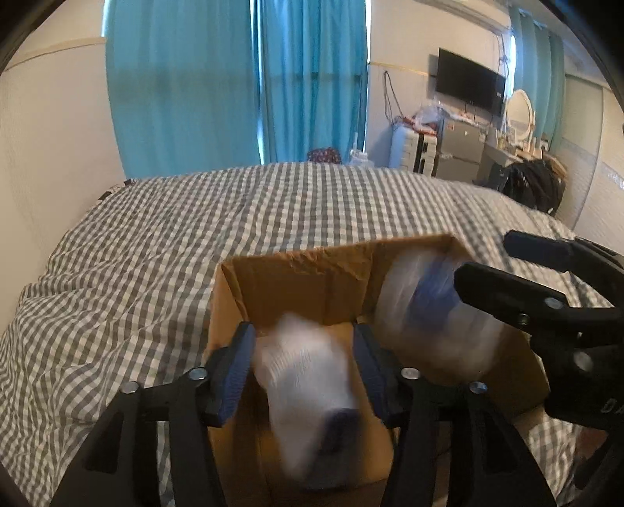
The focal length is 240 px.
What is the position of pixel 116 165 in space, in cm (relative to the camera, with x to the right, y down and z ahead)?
(-49.8, -27.1, 45.6)

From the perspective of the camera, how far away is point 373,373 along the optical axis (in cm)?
8.3

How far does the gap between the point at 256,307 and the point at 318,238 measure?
0.524 feet

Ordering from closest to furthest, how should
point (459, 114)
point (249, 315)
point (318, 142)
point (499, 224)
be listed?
point (249, 315), point (499, 224), point (459, 114), point (318, 142)

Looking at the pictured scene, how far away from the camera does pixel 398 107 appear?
149.0cm

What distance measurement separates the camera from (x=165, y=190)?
0.457 meters

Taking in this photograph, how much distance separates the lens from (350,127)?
1.761 metres

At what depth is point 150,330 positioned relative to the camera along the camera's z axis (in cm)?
21.1

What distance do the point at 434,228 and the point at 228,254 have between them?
31.3cm

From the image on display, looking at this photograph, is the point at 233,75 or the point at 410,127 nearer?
the point at 233,75

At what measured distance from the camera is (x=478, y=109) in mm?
1275

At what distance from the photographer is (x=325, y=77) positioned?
1.490 meters

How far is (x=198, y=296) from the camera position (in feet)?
0.782

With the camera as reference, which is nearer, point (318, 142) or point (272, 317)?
point (272, 317)

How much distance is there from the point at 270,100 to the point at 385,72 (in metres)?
0.965

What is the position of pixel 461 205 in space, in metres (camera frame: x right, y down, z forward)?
(0.304, -0.117, 0.378)

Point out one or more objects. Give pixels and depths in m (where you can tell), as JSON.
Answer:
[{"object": "jar", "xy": [429, 320]}, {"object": "white knit glove", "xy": [308, 390]}, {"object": "grey checked bedspread", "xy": [156, 242], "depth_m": 0.329}, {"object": "open cardboard box", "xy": [304, 273], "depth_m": 0.186}]

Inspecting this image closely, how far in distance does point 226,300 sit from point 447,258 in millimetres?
193
